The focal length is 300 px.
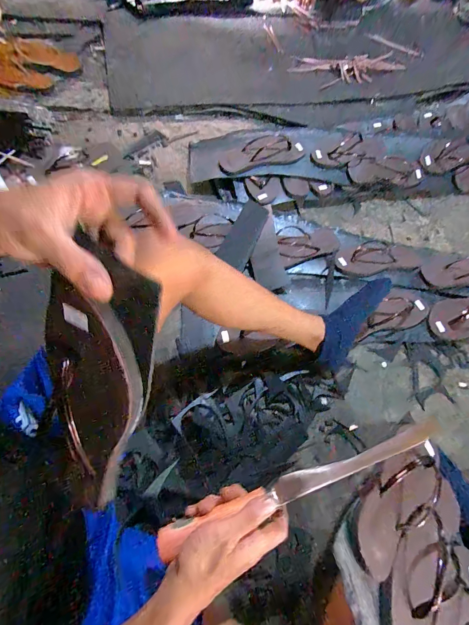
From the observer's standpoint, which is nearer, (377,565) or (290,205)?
(377,565)

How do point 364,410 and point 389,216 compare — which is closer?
point 364,410

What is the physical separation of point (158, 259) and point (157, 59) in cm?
128.7

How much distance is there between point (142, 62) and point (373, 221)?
107.5cm

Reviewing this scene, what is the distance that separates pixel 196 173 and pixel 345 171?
1.375ft

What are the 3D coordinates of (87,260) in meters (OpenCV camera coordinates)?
(-0.094, -0.033, 0.193)

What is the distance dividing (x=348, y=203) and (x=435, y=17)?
132.4cm

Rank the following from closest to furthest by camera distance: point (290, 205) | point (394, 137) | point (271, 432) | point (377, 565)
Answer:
1. point (377, 565)
2. point (271, 432)
3. point (290, 205)
4. point (394, 137)

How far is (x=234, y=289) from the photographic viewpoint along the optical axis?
1.525ft

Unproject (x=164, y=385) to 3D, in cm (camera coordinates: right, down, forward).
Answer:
(-13.7, 14.2, 58.9)

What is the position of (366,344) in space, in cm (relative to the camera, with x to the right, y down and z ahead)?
(29.1, 7.1, 66.2)

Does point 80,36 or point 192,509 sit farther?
point 80,36

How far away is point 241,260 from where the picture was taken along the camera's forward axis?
722 mm

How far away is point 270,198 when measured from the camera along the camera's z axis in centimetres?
80.2

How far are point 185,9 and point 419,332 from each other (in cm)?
136.6

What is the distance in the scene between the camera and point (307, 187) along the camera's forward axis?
831 millimetres

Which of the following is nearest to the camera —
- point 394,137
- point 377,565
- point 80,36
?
point 377,565

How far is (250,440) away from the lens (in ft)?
1.824

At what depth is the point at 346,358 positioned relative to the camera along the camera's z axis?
25.34 inches

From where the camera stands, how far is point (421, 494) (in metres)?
0.408

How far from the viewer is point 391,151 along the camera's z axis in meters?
0.879

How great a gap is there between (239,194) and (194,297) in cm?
44.9

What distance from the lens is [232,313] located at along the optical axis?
0.500 metres
